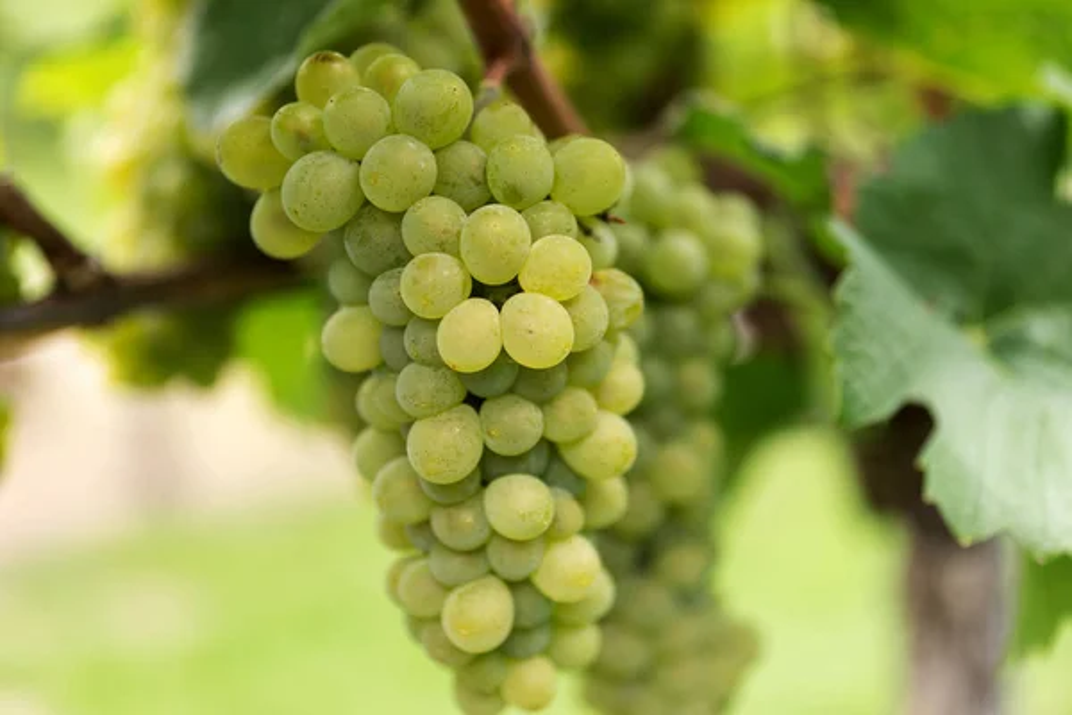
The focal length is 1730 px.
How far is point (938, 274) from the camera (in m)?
0.429
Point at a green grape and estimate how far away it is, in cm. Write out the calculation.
Position in the image: (322, 192)
Edges: (288, 215), (358, 165)
Span in the image = sqrt((358 - 288)**2 + (215 - 165)**2) = 86 px
Physical span ~ 1.5 cm
Distance = focal length * physical span / span in the image = 1730 * 1.5 / 86 = 30.2 cm
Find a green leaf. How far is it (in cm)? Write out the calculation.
Position in the image: (756, 154)
Edges: (683, 113), (829, 197)
Span in the image = sqrt((829 - 683)**2 + (197 - 113)**2) = 168 px
Physical span ~ 4.2 cm
Distance = focal length * physical span / span in the image = 1730 * 4.2 / 168 = 43.2 cm
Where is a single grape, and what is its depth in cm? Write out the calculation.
Position in the image: (397, 172)
Edges: (370, 201), (424, 145)
Span in the image = sqrt((424 - 370)**2 + (201 - 145)**2) = 78 px
Physical span ~ 1.3 cm
Distance = focal length * physical span / span in the image = 1730 * 1.3 / 78 = 28.8 cm
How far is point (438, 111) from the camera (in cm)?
29.4
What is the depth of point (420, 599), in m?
0.315
